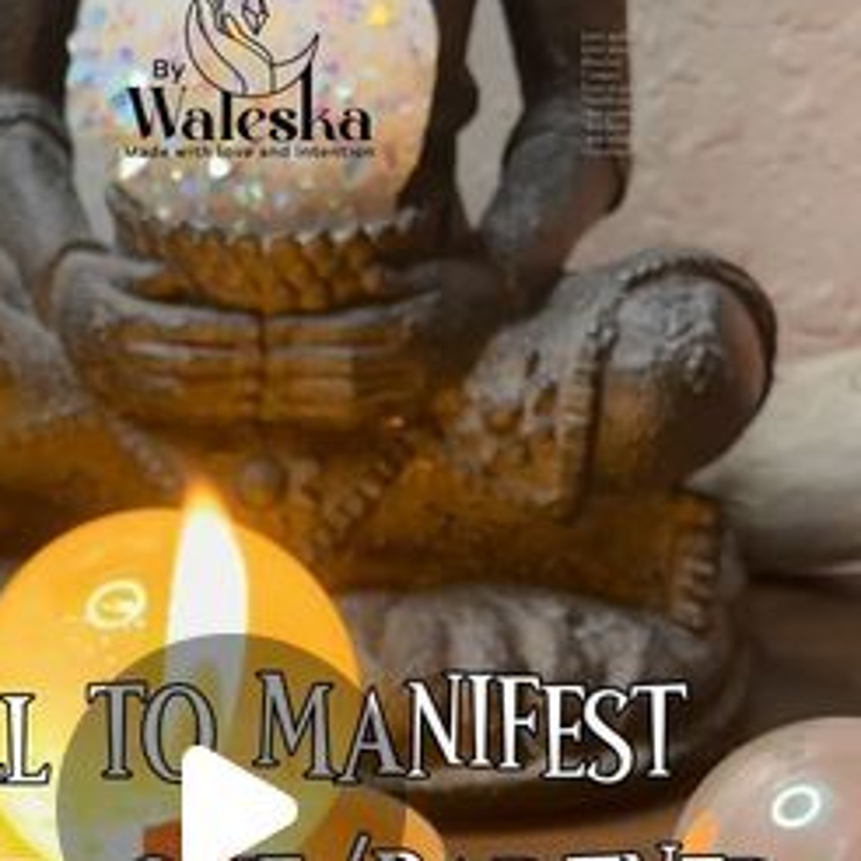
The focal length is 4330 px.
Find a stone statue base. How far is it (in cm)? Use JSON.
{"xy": [383, 638], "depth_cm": 96.8}
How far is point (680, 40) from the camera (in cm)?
110.8
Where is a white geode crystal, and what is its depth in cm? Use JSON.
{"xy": [260, 75], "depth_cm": 92.7}
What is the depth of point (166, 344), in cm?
95.8
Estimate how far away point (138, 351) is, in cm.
96.0
